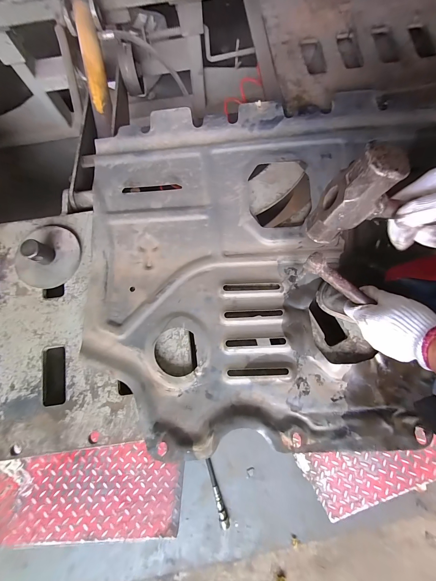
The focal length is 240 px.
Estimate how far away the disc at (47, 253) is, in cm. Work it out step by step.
Edge pixels: (14, 257), (81, 257)
Physical size ≈ 14.0 cm
Apparent size = 81 - 14 = 67 px
Depth = focal length × physical size / apparent size = 240 × 14.0 / 67 = 50.1 cm
